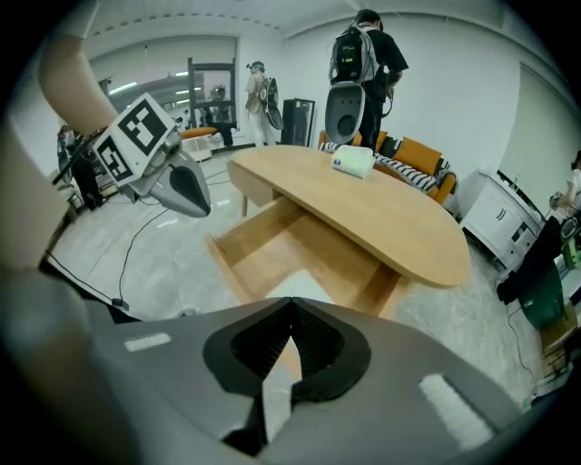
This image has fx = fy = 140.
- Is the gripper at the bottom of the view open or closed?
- It looks mostly closed
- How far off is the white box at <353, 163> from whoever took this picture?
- roughly 414 mm
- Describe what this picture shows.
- A wide-angle view from a gripper shows a wooden table with an open drawer in a bright room, with several people, a sofa and a white cabinet around it.
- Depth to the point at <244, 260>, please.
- roughly 311 mm
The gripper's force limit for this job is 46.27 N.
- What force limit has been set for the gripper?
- 46.27 N
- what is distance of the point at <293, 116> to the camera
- roughly 2118 mm
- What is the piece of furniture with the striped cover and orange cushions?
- It is a sofa.
